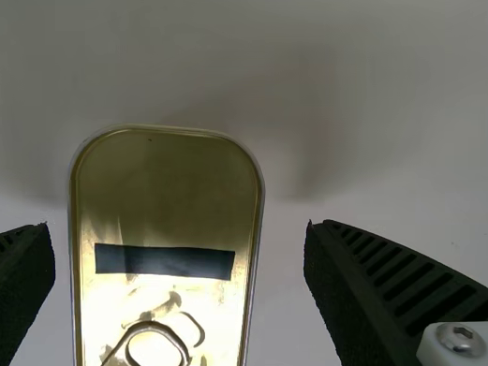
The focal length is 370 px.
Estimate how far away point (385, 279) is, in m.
0.086
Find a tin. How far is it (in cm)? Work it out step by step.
Position in the image: (169, 196)
Endpoints: (71, 270), (254, 282)
Size in the image = sqrt((254 - 71)**2 + (282 - 270)**2) = 183 px
True size ~ 5.8 cm
Distance from the camera = focal length * true size / size in the image = 370 * 5.8 / 183 = 11.7 cm
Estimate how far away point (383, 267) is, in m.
0.088
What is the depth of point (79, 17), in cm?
13.7
